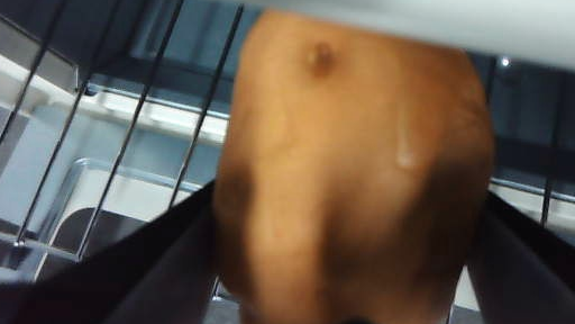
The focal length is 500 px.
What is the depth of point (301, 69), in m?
0.089
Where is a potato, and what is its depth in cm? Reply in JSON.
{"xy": [355, 167], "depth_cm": 8.7}
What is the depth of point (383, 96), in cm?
8.8
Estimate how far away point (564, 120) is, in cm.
20.8
